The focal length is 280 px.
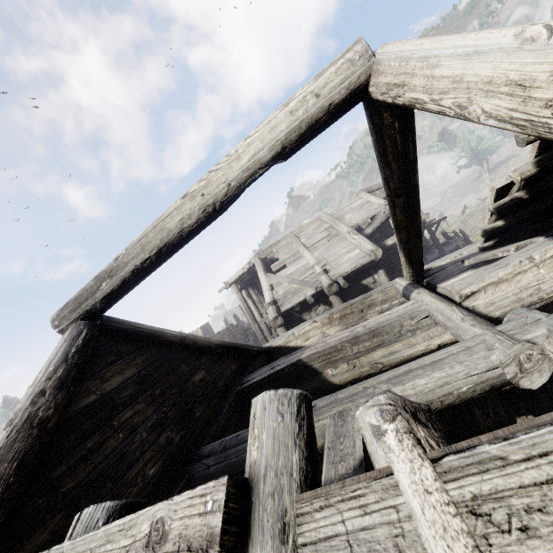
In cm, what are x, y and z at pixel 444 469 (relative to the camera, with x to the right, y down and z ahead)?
(47, 54, 78)

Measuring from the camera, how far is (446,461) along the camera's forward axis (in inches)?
31.2

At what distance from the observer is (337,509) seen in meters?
0.84

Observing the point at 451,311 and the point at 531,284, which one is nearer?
the point at 451,311

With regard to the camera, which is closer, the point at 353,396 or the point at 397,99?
the point at 397,99

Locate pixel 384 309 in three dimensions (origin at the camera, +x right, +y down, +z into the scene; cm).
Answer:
(279, 86, 732)

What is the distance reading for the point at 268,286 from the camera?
13.5 meters

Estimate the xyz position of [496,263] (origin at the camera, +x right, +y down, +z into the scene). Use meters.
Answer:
(3.75, -0.22, 4.81)

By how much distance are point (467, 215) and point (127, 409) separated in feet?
133

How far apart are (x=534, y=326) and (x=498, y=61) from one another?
258 cm

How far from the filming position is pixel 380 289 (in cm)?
732

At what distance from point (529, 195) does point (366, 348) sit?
387 centimetres

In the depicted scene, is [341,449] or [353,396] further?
[353,396]

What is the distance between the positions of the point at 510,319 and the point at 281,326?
28.4ft

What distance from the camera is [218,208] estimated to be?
3.21m

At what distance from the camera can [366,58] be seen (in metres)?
2.49

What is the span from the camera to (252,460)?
105cm

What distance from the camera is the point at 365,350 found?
16.9ft

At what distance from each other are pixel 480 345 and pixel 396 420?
8.84 feet

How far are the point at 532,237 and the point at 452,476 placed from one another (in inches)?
252

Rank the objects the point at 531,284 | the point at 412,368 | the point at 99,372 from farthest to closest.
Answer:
the point at 531,284, the point at 99,372, the point at 412,368

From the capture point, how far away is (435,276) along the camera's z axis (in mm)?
6428

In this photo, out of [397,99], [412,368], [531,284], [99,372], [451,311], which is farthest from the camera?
[531,284]
